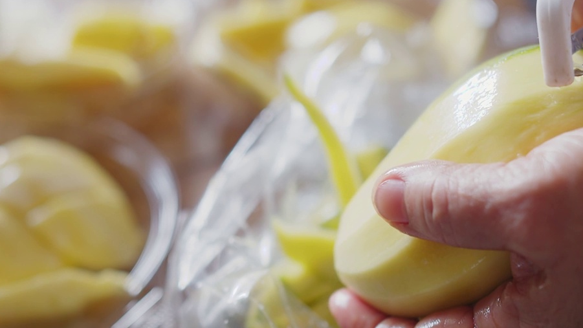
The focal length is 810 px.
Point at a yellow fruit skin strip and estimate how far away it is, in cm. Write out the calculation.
Location: (331, 147)
Edge pixels: (285, 74), (353, 194)
Span in pixels = √((353 − 285)² + (194 − 74)²) = 138 px
Physical span ≈ 6.2 cm
Distance = focal length × physical span ÷ span in pixels = 810 × 6.2 ÷ 138 = 36.4 cm
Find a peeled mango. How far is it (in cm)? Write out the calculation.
Location: (466, 137)
Edge pixels: (362, 295), (576, 55)
Span in pixels = √((576 − 362)² + (295 − 55)²) = 322 px
Physical span ≈ 11.5 cm
Distance = focal length × physical span ÷ span in pixels = 810 × 11.5 ÷ 322 = 28.9 cm
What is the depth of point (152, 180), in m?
0.503
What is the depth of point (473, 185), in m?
0.255
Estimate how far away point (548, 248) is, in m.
0.251
